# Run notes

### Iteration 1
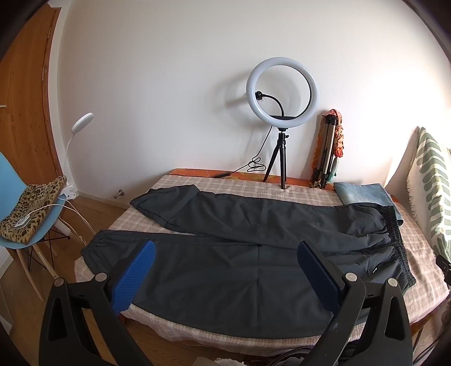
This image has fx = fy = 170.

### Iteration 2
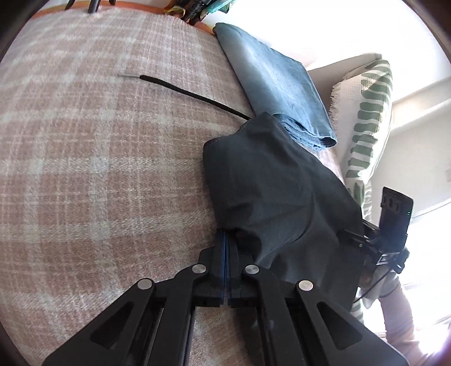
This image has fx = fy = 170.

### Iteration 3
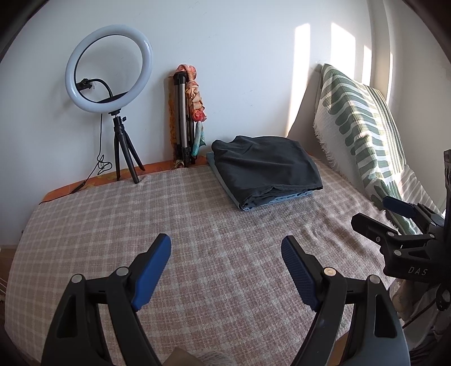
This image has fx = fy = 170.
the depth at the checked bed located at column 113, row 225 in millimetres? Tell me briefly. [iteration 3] Around 330 mm.
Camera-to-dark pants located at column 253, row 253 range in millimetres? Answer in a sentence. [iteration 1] The depth is 354 mm.
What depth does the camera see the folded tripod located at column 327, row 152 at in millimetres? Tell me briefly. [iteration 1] Close to 554 mm.
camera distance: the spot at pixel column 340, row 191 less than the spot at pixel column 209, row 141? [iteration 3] Yes
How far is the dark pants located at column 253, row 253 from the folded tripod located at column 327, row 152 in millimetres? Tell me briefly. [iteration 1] 465 mm
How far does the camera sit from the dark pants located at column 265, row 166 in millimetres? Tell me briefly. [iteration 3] Somewhere near 421 mm.
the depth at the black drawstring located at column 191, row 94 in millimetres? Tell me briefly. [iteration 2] Somewhere near 144 mm.
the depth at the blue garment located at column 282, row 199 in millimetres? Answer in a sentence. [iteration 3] It's about 401 mm away.
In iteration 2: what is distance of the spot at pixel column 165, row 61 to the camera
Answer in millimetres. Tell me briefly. Approximately 135 mm.
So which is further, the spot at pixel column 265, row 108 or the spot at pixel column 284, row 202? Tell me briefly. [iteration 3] the spot at pixel column 265, row 108
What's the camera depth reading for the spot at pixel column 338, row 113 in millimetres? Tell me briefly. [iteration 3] 503 mm from the camera.
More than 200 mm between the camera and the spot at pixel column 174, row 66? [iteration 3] Yes
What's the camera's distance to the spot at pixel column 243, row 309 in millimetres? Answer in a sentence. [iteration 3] It's roughly 213 mm from the lens.
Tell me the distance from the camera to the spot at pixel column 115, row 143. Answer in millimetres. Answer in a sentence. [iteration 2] I'd estimate 91 mm.
